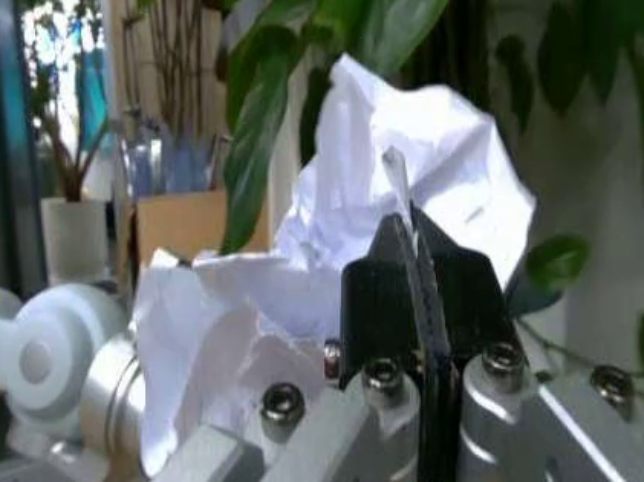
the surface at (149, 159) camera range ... 167.9 cm
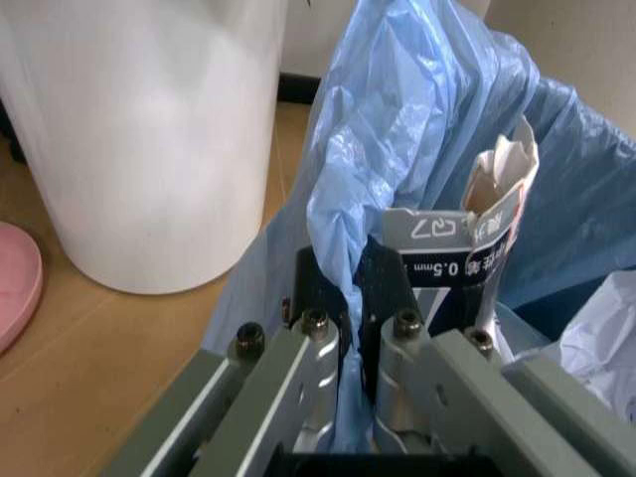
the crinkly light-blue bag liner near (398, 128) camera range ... 12.1 cm
